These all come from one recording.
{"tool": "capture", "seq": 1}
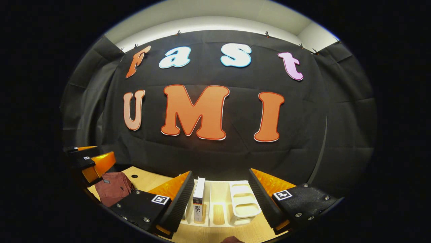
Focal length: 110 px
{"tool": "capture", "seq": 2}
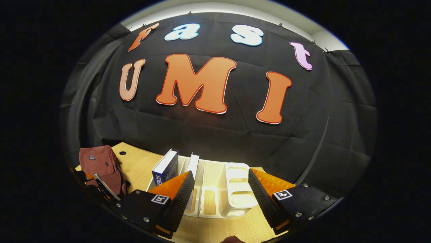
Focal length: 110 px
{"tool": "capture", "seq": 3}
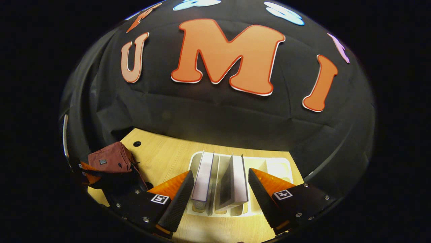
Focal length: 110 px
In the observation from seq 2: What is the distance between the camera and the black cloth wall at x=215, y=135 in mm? Approx. 537 millimetres.
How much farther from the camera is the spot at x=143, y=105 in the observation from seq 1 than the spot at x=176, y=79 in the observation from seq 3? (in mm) 208 millimetres.
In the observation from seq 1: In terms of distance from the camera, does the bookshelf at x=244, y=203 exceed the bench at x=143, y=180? No.
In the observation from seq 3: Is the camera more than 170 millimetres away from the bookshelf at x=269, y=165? Yes.
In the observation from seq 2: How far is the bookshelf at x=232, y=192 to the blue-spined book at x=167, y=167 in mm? Approx. 205 millimetres.
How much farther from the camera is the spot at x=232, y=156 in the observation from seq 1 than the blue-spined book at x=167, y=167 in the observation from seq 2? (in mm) 319 millimetres.
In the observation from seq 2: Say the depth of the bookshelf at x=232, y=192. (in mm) Approx. 259 millimetres.
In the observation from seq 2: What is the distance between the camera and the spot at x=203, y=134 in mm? Approx. 535 millimetres.
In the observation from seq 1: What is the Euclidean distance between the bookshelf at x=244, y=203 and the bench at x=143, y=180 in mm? Approx. 653 millimetres.
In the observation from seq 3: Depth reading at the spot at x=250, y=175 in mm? Approx. 129 millimetres.
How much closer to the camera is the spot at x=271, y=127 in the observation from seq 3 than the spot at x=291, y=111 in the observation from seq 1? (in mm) 77 millimetres.
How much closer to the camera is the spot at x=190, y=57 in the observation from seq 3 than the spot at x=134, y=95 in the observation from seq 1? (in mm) 273 millimetres.
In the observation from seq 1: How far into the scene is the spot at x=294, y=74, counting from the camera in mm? Approx. 482 millimetres.
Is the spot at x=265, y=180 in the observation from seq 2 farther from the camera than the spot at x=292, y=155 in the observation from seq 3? No.
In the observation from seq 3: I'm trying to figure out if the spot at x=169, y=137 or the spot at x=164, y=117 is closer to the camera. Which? The spot at x=164, y=117.
